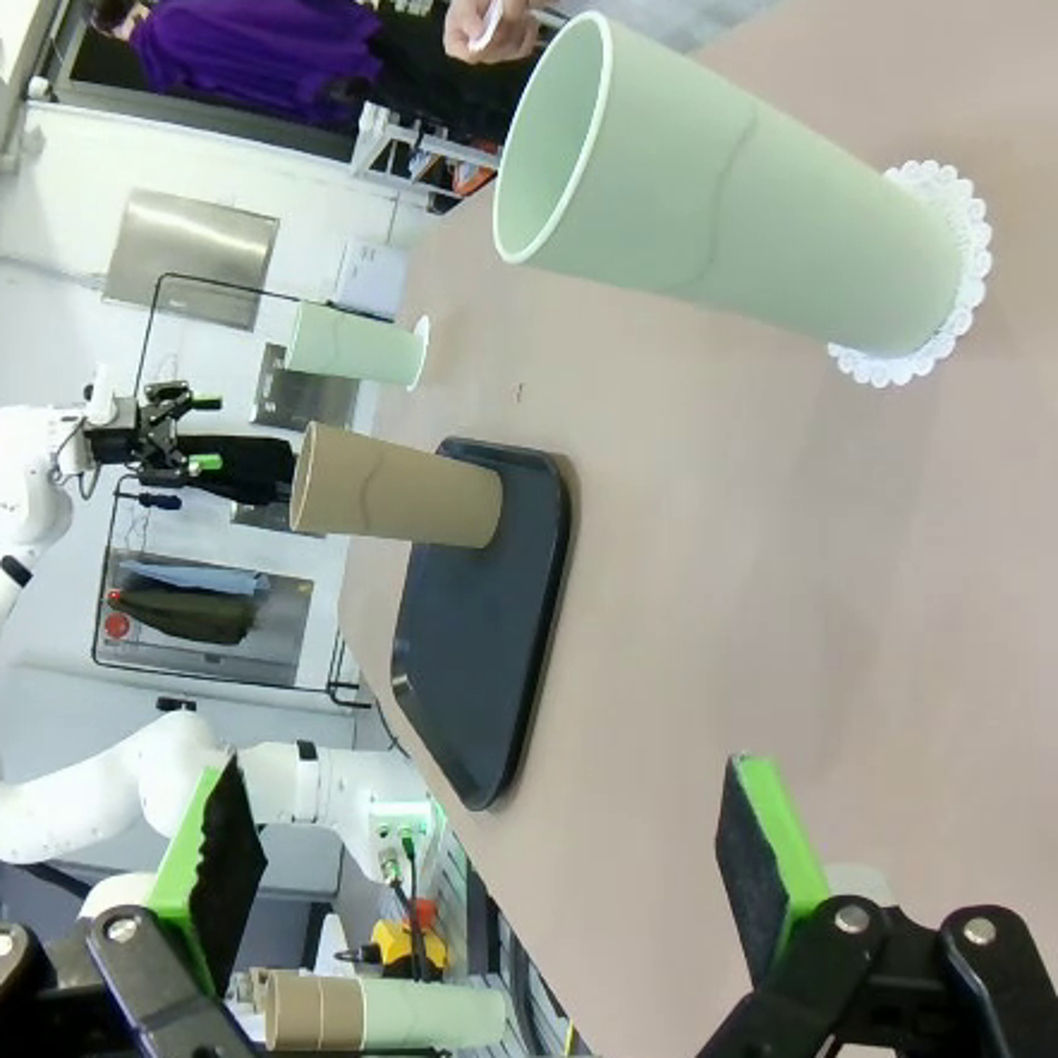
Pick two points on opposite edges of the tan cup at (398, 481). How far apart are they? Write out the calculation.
Real size ~ 7.0 cm
Edge pixels: (391, 536), (404, 446)
Size in pixels = sqrt((404 - 391)**2 + (536 - 446)**2) = 91 px
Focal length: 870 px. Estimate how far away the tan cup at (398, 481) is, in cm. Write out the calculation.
Distance from the camera = focal length * real size / size in pixels = 870 * 7.0 / 91 = 66.9 cm
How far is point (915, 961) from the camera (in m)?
0.09
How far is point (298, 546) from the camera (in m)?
4.53
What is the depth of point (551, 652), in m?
0.57
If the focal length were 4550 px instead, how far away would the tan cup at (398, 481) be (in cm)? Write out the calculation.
Distance from the camera = focal length * real size / size in pixels = 4550 * 7.0 / 91 = 350.0 cm
